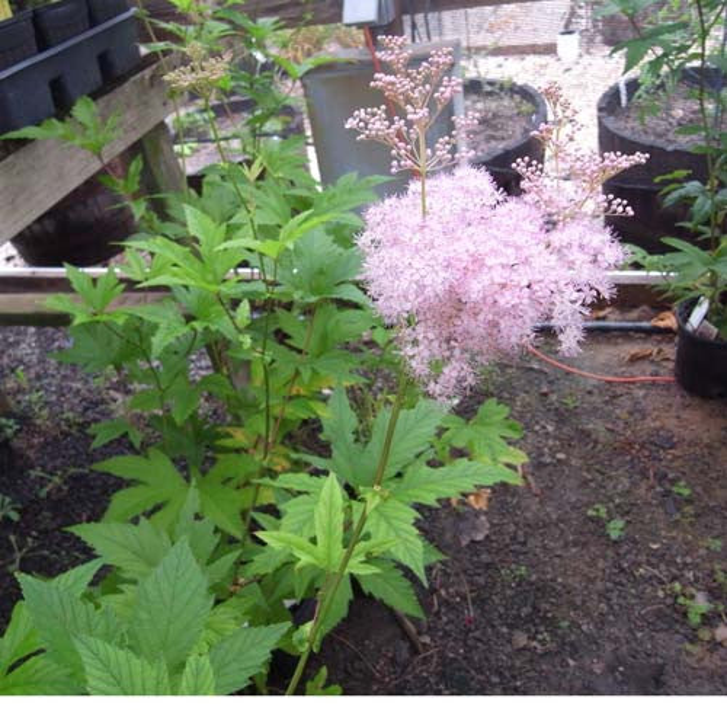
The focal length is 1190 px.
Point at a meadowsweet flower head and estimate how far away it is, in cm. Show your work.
Location: (477, 275)
Edge pixels: (364, 278), (623, 258)
Size in pixels = √((623 − 364)² + (278 − 258)²) = 260 px
True size ≈ 22.1 cm
Depth = focal length × true size ÷ size in pixels = 1190 × 22.1 ÷ 260 = 101.2 cm
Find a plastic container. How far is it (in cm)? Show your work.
Location: (644, 176)
Edge pixels: (617, 83), (665, 250)
Size in pixels = √((665 − 617)² + (250 − 83)²) = 174 px
True size ≈ 30.6 cm
Depth = focal length × true size ÷ size in pixels = 1190 × 30.6 ÷ 174 = 209.3 cm
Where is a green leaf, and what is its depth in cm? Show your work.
Location: (172, 607)
Edge pixels: (154, 659), (186, 541)
Size in pixels = √((186 − 154)² + (659 − 541)²) = 122 px
True size ≈ 10.2 cm
Depth = focal length × true size ÷ size in pixels = 1190 × 10.2 ÷ 122 = 99.5 cm
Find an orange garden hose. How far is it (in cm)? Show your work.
Location: (598, 377)
Edge pixels: (527, 349), (673, 381)
Size in pixels = √((673 − 527)² + (381 − 349)²) = 149 px
True size ≈ 23.1 cm
Depth = focal length × true size ÷ size in pixels = 1190 × 23.1 ÷ 149 = 184.5 cm
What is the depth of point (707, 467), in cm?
165.3
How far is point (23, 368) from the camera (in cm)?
210.7
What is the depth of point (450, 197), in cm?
104.1
